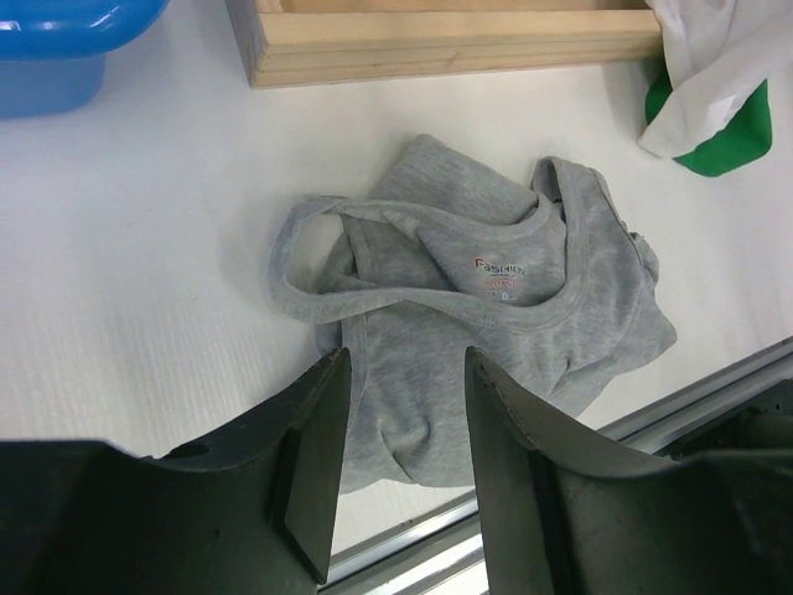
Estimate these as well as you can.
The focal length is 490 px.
What distance along the pointing axis separates the jaws from the blue bin seen at (x=56, y=42)?
Answer:
That'd be 62 mm.
Which side of the fingers is the blue bin seen at (x=56, y=42) on, and how far over?
Answer:
My estimate is 101 mm to the left.
Can you tell how far the grey fabric seen at (x=459, y=257) is from the camera?
Answer:
Somewhere near 280 mm.
